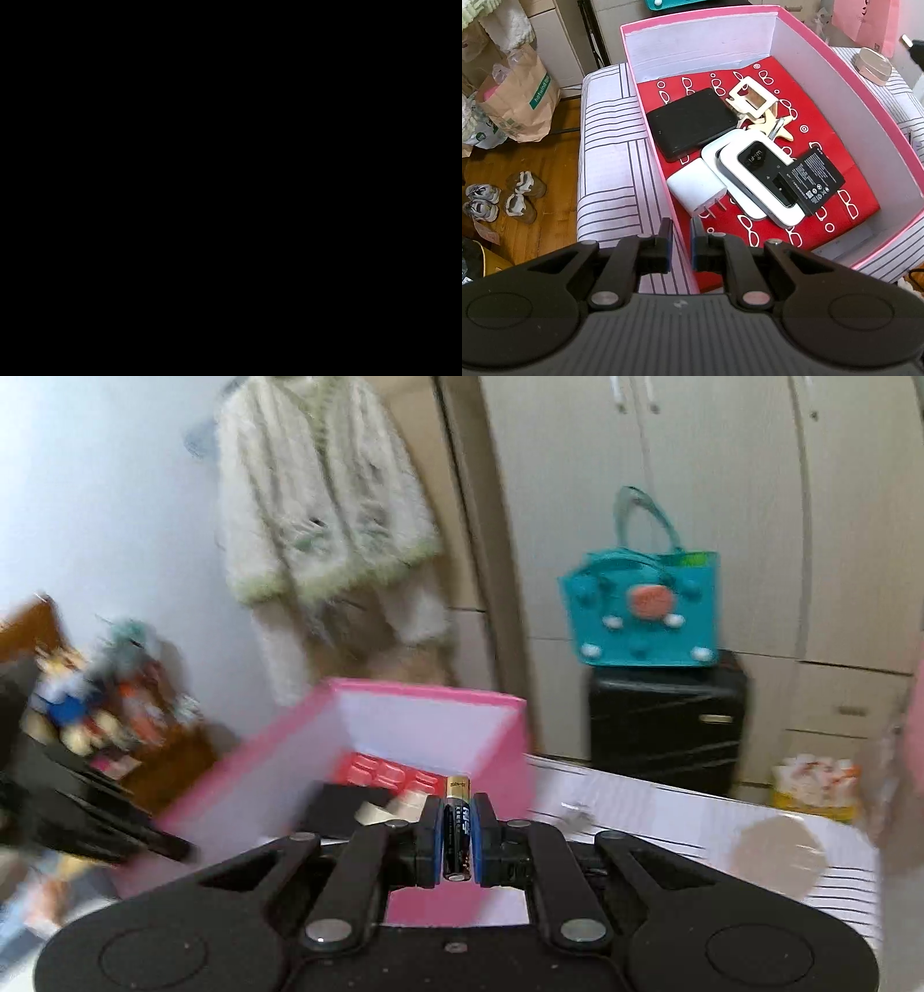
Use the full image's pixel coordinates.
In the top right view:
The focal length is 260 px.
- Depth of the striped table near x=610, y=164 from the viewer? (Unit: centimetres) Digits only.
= 28.2
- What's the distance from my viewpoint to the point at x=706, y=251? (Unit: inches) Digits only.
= 4.0
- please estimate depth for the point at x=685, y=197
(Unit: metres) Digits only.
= 0.236
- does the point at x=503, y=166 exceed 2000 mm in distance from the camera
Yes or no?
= no
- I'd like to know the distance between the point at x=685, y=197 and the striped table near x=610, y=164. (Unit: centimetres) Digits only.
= 10.4
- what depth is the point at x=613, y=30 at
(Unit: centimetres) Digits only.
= 85.9
